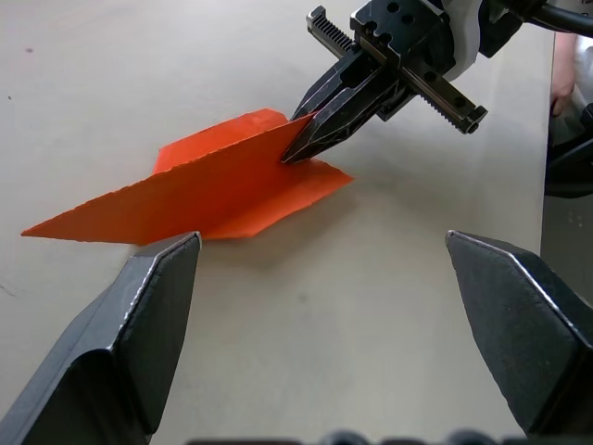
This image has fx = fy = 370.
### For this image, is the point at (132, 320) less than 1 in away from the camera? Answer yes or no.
No.

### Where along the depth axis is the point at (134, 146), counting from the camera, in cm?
Approximately 19.5 cm.

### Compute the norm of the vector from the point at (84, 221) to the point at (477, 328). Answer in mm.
Approximately 128 mm.

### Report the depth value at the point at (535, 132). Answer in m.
Approximately 0.302 m.

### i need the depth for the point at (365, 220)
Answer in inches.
Approximately 8.1 in.

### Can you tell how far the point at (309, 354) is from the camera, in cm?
Approximately 15.5 cm.

